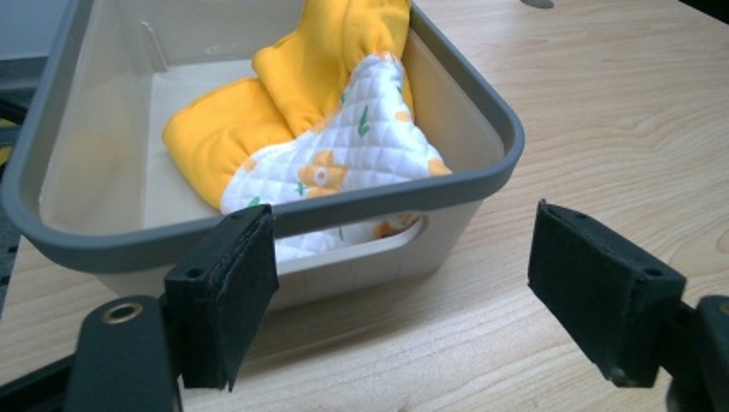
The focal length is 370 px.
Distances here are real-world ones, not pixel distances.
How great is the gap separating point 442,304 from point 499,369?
0.042 meters

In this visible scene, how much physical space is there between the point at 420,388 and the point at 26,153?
0.600 feet

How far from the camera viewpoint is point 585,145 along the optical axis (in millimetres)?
309

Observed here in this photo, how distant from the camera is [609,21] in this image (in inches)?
19.13

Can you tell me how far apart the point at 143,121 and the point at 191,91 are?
54 mm

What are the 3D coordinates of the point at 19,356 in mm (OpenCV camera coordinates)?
(-161, 70, 173)

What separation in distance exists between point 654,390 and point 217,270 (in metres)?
0.223

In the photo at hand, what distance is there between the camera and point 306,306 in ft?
0.647

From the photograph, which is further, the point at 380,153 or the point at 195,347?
the point at 380,153

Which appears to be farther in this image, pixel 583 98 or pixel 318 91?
pixel 583 98

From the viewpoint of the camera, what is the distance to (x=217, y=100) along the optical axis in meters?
0.241

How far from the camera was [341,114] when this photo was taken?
8.01 inches

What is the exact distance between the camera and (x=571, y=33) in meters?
0.450

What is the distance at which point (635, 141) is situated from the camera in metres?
0.320

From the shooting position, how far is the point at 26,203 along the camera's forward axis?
118 mm

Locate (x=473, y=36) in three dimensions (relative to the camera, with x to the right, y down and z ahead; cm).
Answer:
(12.2, -19.1, 41.8)

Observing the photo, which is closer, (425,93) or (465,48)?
(425,93)

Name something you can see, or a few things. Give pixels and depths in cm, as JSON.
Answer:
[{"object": "cloth", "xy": [344, 155], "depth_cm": 19.5}]
